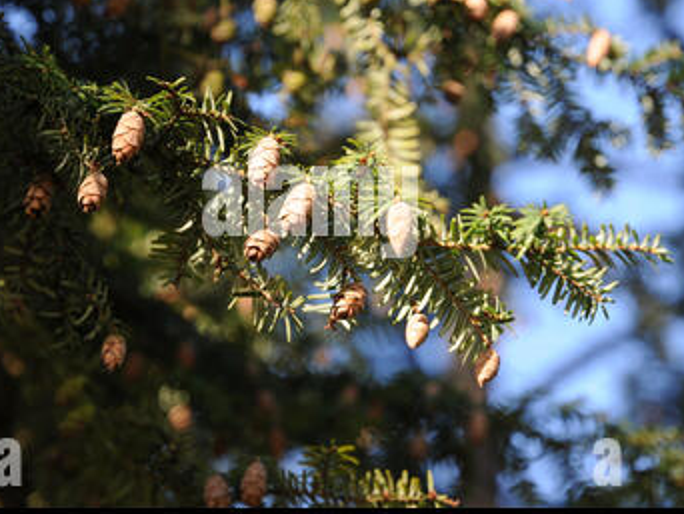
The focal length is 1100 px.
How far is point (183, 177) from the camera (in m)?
0.48
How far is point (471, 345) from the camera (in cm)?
47.5
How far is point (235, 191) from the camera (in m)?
0.48
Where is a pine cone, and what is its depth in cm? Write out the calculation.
Position in the image: (129, 137)
Opposite edges: (121, 163), (135, 111)
Size in pixels = sqrt((135 - 121)^2 + (163 - 111)^2) = 54 px
Real size: about 2.2 cm
Depth = focal length * real size / size in pixels = 1100 * 2.2 / 54 = 44.8 cm
